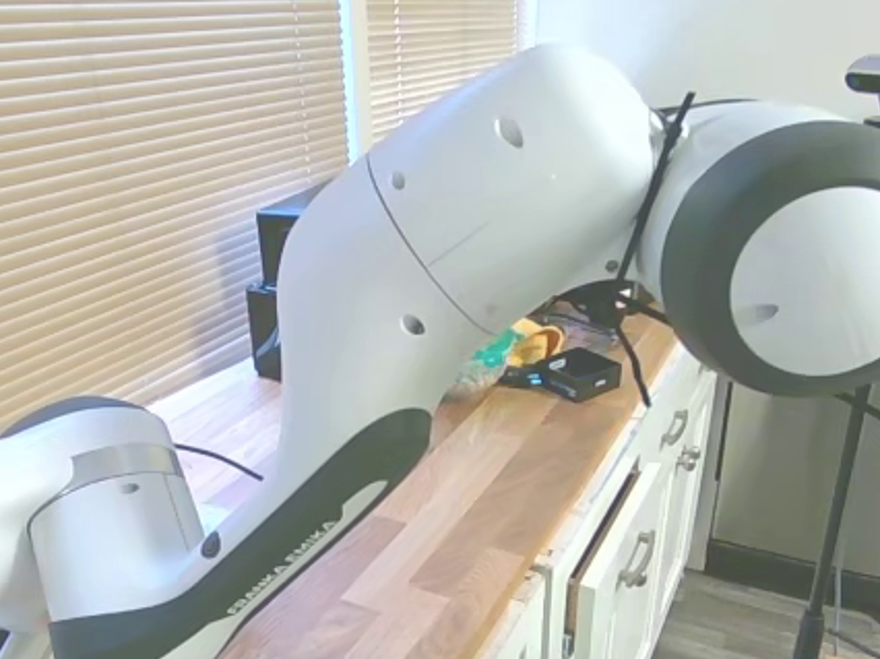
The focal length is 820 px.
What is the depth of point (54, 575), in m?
0.452
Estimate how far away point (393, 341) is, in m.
0.365
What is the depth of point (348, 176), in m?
0.370
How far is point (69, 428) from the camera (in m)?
0.473
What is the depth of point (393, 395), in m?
0.377
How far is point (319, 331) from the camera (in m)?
0.371
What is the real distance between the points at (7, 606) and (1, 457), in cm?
10.6
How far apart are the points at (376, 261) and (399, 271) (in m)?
0.011
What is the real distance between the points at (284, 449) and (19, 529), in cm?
18.3
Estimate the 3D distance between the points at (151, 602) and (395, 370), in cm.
18.2
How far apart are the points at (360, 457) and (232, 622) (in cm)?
13.4
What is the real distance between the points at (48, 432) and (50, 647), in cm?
21.9
